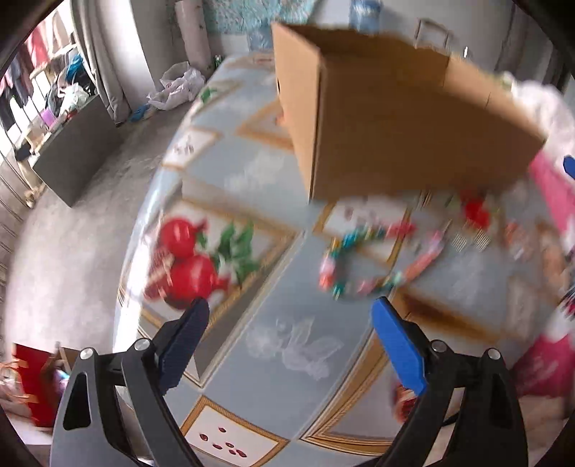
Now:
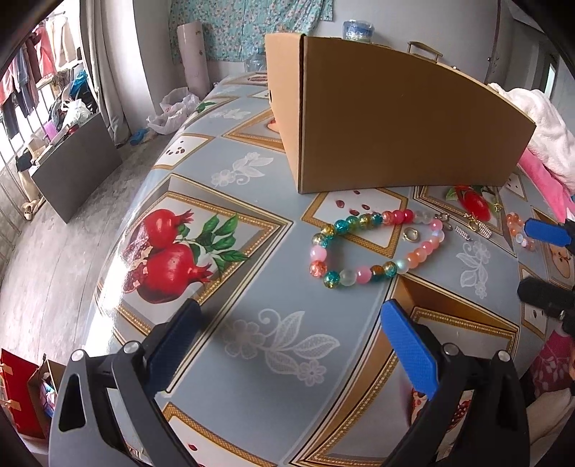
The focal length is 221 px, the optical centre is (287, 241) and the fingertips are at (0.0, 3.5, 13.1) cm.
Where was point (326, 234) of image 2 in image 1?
[334, 249]
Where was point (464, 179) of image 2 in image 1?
[469, 185]
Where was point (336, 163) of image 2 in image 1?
[347, 178]
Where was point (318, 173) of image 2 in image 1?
[329, 184]
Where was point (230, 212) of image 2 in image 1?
[244, 219]
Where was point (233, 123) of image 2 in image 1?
[241, 117]
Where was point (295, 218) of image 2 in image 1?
[307, 228]
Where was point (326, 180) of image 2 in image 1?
[336, 191]
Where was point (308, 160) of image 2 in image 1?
[321, 174]
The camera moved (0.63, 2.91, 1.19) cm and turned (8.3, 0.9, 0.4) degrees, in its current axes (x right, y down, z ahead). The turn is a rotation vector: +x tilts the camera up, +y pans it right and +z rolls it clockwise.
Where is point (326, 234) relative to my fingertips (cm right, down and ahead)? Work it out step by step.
In image 1: (334, 249)
Lens distortion: small
With the camera's turn undone = (334, 249) rotated by (-8.3, -0.9, -0.4) degrees = (331, 281)
Shift in y = 281 - 234 = 47 px
Pixels from centre = 281 - 241 = 40 px
Depth = (focal length · move down - pixels from centre · move ahead) / shift = (221 · 2.91 - 40 · 1.19) / 47 = (643.11 - 47.6) / 47 = 595.51 / 47 = 12.7 cm
Right of the camera = (x - centre x) · depth / focal length = (326 - 287) · 12.7 / 221 = 2.2 cm
Down from the camera = (y - centre y) · depth / focal length = (234 - 241) · 12.7 / 221 = -0.4 cm
Offset = (right, down, depth) - fingertips = (2.2, -0.4, 12.7) - (0.0, 3.5, 13.1) = (2.2, -3.9, -0.4) cm
Between the fingers? no
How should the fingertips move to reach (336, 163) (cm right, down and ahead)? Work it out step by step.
In image 1: (347, 178)
Lens distortion: small
With the camera's turn undone = (347, 178) rotated by (-8.3, -0.9, -0.4) degrees = (341, 211)
Shift in y = 211 - 163 = 48 px
Pixels from centre = 211 - 241 = -30 px
Depth = (focal length · move down - pixels from centre · move ahead) / shift = (221 · 2.91 - (-30) · 1.19) / 48 = (643.11 - (-35.7)) / 48 = 678.81 / 48 = 14.1 cm
Right of the camera ≈ 3.4 cm
Down from the camera ≈ -5.3 cm
Offset = (right, down, depth) - fingertips = (3.4, -5.3, 14.1) - (0.0, 3.5, 13.1) = (3.4, -8.8, 1.0) cm
Between the fingers? no
